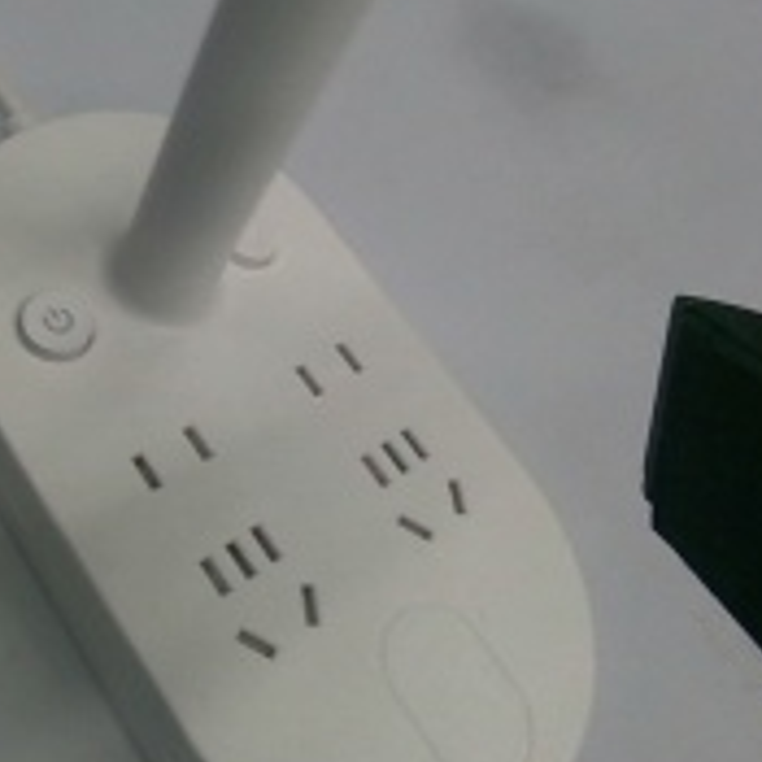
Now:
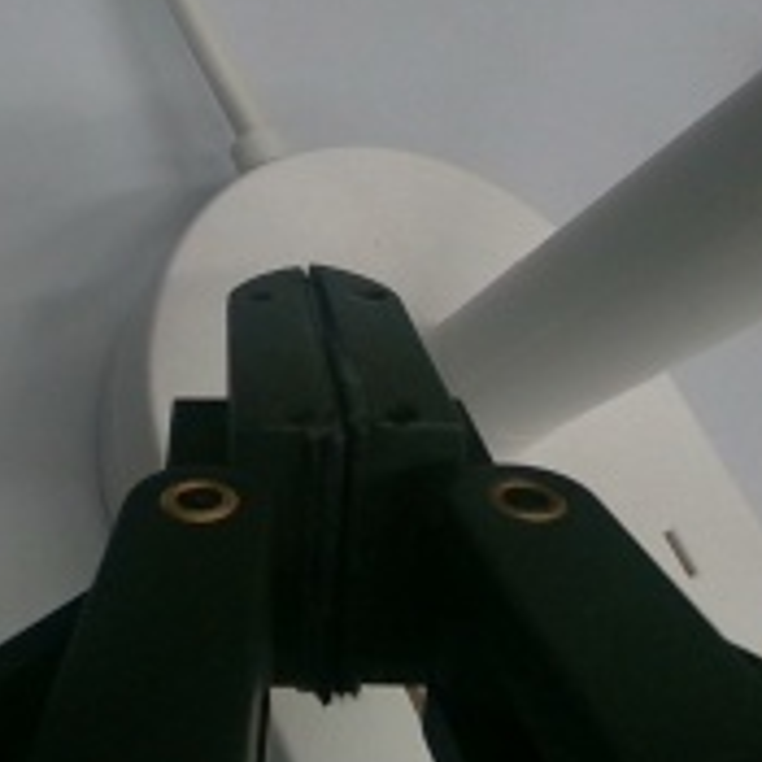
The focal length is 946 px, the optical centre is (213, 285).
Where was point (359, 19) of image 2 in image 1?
[112, 18]
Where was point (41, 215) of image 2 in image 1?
out of view
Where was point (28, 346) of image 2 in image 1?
out of view
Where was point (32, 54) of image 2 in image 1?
out of view
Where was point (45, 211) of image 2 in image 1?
out of view
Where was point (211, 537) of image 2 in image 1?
on the gripper
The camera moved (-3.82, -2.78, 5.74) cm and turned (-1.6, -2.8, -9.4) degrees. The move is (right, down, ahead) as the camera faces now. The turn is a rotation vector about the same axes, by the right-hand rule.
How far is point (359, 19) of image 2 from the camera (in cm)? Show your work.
Match in image 1: (112, 18)
Lens distortion: small
With the camera's turn undone = (112, 18) rotated by (1.6, 2.8, 9.4) degrees = (205, -19)
Disparity in x = 205 - 359 = -154 px
Pixels from centre = 205 - 213 = -8 px
Depth = (focal length * move right - pixels from centre * move ahead) / disparity = (946 * (-3.82) - (-8) * 5.74) / (-154) = (-3613.72 - (-45.92)) / (-154) = -3567.8 / (-154) = 23.2 cm
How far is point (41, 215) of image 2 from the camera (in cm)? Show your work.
Match in image 1: out of view, so can't triangulate
Estimated depth: about 17.5 cm
